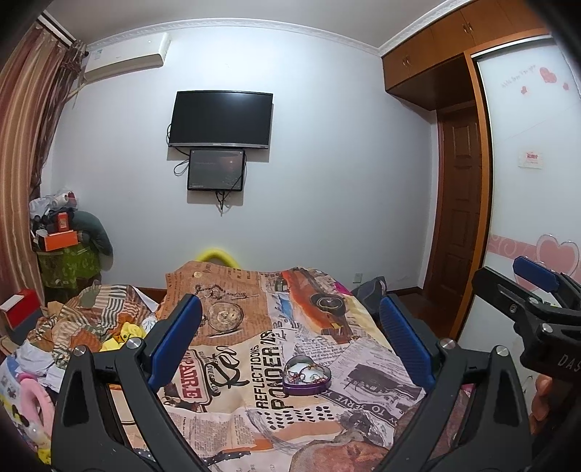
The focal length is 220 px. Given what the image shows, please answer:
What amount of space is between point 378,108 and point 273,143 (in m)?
1.039

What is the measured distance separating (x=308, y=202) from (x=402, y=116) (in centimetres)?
130.7

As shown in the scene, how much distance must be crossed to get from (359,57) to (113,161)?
2306 mm

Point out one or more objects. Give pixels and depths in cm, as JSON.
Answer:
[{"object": "heart-shaped purple tin", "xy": [306, 375], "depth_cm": 39.0}, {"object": "printed bedspread", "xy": [232, 366], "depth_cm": 43.4}]

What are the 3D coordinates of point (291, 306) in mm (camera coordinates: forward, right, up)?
(829, 2, -278)

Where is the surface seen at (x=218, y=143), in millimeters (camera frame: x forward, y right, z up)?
(1372, -495, 611)

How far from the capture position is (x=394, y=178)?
71.63 inches

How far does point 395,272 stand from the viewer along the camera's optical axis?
6.634 feet

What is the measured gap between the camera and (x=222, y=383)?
0.376 meters

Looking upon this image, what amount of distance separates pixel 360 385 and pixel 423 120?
2431mm

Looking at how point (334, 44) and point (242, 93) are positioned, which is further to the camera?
point (334, 44)

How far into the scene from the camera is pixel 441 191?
1.826 m

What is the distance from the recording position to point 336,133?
1.626 m

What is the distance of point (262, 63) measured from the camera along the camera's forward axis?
4.548ft

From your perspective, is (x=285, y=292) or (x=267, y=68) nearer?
(x=285, y=292)

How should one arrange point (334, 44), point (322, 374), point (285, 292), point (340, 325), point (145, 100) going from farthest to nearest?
point (334, 44)
point (145, 100)
point (285, 292)
point (340, 325)
point (322, 374)

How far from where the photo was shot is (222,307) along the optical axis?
0.736 m

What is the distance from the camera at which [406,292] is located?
209.7cm
